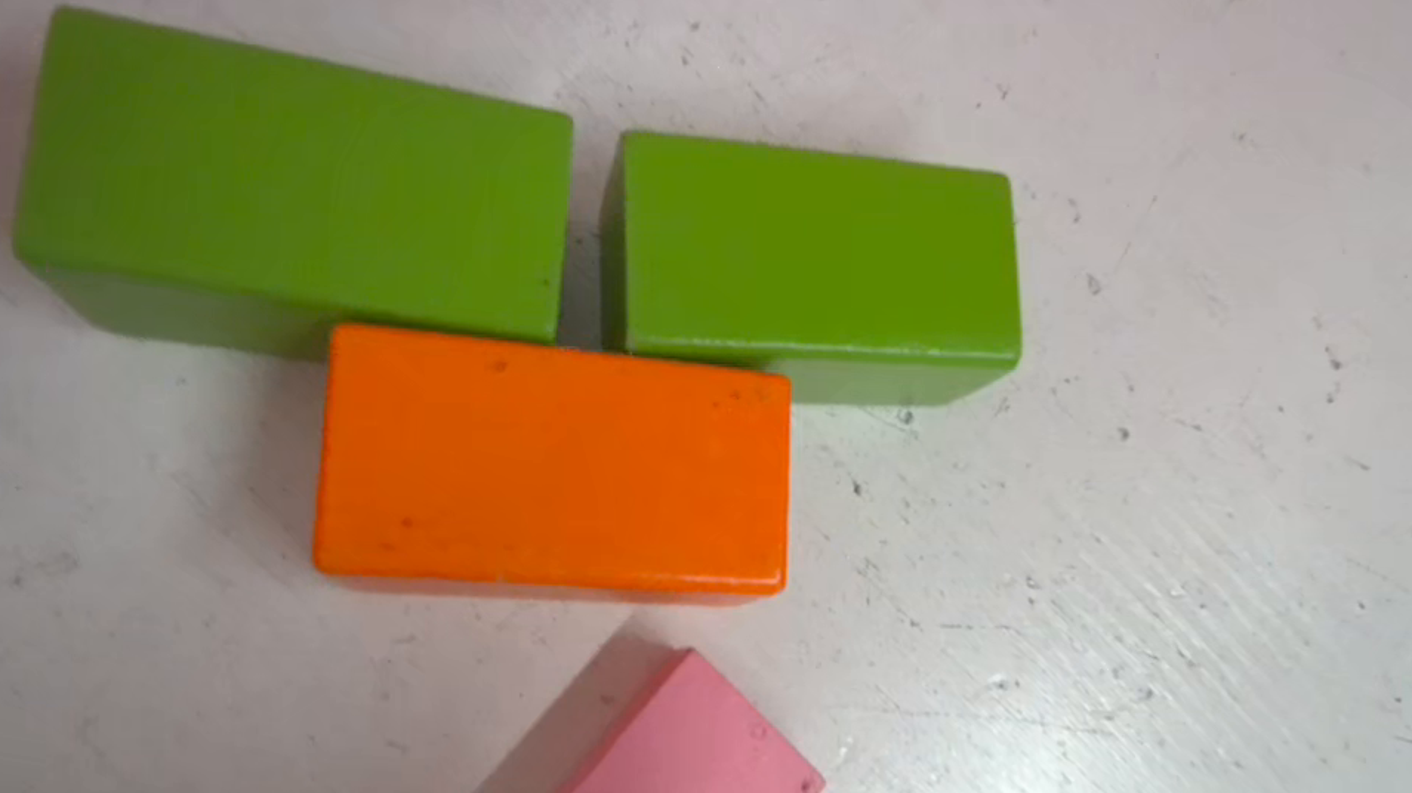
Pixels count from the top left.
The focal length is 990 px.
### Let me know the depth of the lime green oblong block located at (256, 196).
Approximately 4.7 in.

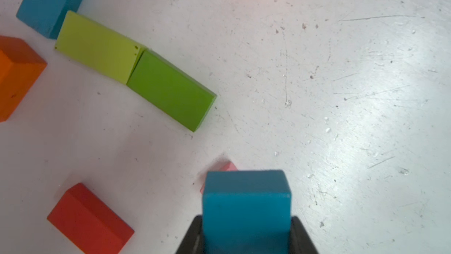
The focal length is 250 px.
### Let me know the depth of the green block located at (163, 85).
Approximately 7.0 in.

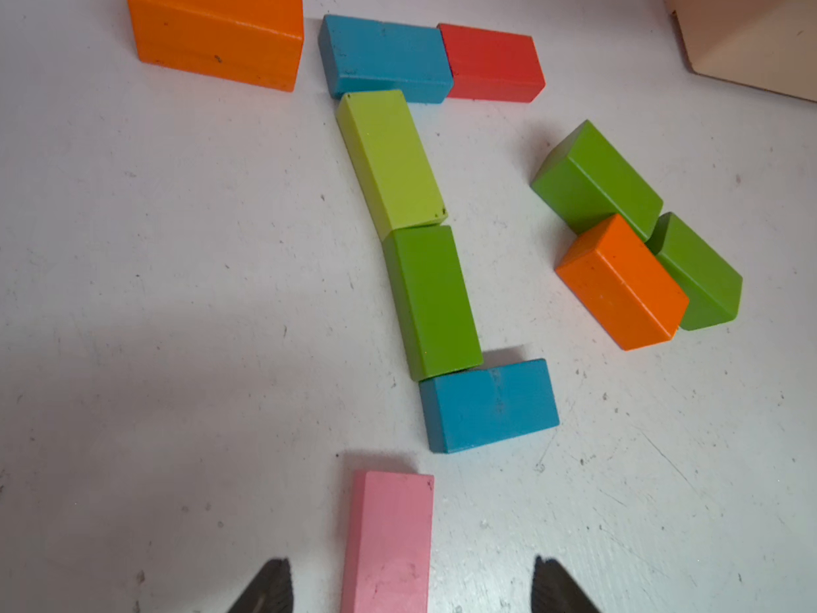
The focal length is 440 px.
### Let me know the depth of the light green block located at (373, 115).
Approximately 7.6 in.

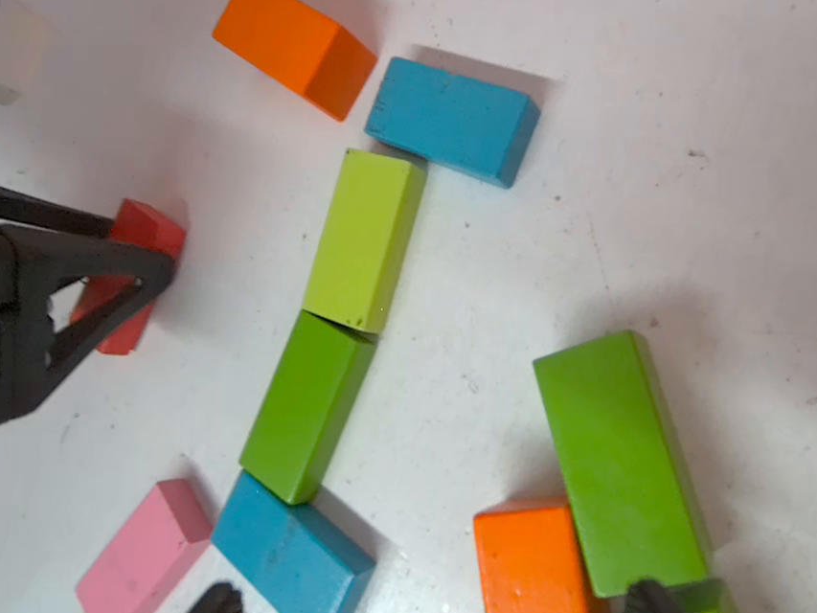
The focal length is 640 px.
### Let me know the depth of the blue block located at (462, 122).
Approximately 8.9 in.

